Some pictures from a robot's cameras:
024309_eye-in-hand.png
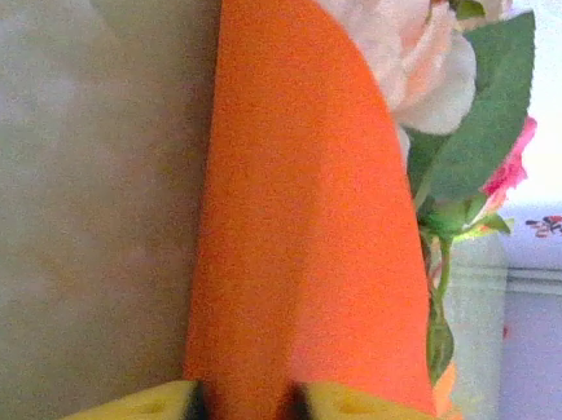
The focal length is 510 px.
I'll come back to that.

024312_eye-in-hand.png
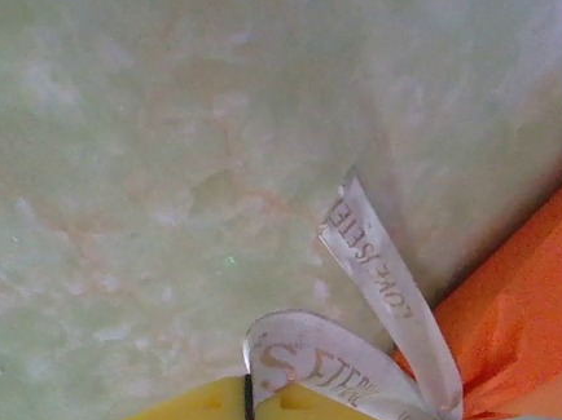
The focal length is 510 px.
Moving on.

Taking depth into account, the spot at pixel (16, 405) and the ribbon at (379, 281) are 15.7 centimeters apart.
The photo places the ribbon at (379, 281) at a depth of 23.3 centimeters.
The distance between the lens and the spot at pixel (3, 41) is 11.5 centimeters.
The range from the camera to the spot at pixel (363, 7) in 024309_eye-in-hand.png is 11.5 centimeters.
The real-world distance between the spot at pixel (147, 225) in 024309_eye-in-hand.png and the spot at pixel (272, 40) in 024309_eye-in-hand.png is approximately 4.8 centimeters.
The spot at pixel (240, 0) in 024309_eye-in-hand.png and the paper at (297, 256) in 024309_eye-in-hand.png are 5.9 centimeters apart.
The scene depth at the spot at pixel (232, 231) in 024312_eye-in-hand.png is 18.4 centimeters.
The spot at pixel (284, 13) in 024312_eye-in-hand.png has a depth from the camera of 14.7 centimeters.
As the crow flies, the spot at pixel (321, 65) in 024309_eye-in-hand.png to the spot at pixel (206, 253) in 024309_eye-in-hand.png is 4.7 centimeters.
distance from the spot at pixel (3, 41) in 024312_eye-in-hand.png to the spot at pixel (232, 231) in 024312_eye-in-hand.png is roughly 9.6 centimeters
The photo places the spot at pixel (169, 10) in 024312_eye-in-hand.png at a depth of 13.1 centimeters.
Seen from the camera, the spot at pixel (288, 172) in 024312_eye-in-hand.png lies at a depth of 18.2 centimeters.
